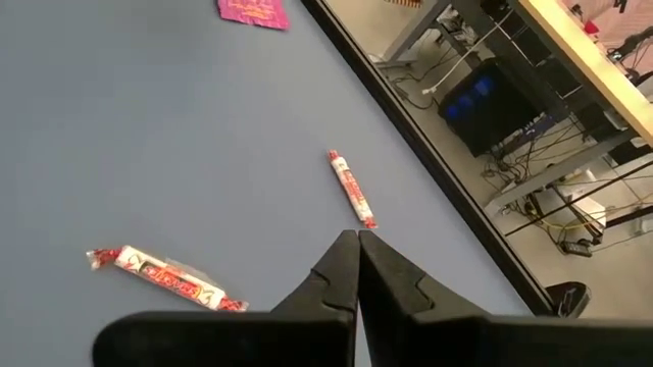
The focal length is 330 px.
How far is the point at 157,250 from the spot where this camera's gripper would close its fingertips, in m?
0.153

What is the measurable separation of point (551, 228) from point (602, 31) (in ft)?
4.542

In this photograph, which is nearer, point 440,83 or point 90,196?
point 90,196

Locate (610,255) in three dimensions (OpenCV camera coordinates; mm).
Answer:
(2329, 582, 2701)

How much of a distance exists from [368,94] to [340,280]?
381 mm

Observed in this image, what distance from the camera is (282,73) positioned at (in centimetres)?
35.3

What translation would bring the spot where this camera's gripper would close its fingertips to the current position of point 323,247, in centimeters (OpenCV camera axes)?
(-1.4, 3.2, 16.1)

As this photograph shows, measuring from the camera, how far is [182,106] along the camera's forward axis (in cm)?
26.8

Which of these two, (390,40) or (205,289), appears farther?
(390,40)

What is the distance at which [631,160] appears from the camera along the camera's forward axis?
2.586 m

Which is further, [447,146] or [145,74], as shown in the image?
[447,146]

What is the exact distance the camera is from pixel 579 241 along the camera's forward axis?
2.401 metres

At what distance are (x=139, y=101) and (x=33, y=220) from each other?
11.1cm

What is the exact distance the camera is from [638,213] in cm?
244.7

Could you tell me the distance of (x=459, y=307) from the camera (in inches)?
2.35

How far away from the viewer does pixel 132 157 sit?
226 mm

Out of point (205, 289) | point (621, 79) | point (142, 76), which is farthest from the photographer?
point (621, 79)

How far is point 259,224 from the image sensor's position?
0.250 m

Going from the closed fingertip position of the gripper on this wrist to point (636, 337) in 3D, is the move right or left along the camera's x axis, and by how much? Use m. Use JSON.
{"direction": "right", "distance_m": 0.023}

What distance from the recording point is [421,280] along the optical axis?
0.071 metres

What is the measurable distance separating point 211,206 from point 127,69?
0.132m

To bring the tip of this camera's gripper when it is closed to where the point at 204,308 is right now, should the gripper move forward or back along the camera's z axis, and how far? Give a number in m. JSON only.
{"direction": "forward", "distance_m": 0.092}

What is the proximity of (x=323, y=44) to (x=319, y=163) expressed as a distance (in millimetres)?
196

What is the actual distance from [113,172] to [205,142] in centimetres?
6.9

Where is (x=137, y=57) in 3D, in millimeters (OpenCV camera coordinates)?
(-157, -105, 270)

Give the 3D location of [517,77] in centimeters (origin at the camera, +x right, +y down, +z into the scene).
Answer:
(121.3, -68.5, 210.1)

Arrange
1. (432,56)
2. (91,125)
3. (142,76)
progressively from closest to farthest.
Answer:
(91,125) < (142,76) < (432,56)
